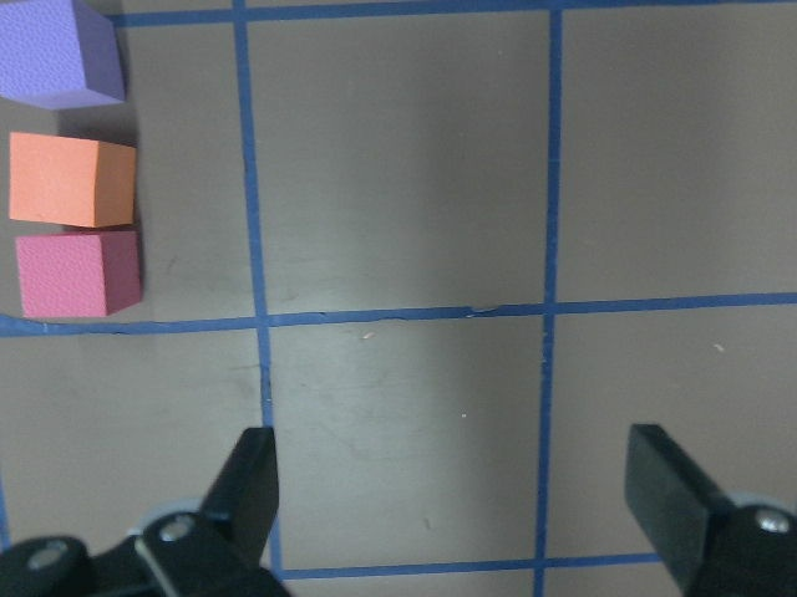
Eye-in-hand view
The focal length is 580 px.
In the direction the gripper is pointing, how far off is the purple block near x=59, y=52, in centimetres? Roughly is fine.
26 centimetres.
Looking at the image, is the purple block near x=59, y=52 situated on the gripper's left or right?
Left.
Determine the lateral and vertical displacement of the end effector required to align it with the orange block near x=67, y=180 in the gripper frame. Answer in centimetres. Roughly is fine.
Left 26 centimetres / up 7 centimetres.
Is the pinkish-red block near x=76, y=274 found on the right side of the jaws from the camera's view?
Nope.
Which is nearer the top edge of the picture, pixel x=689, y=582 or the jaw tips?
The jaw tips.
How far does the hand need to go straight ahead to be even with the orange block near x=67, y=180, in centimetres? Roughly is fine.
26 centimetres.
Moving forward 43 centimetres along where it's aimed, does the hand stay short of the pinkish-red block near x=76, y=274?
Nope.
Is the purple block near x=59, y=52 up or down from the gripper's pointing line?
Up.
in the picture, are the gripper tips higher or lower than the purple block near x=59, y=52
Lower.
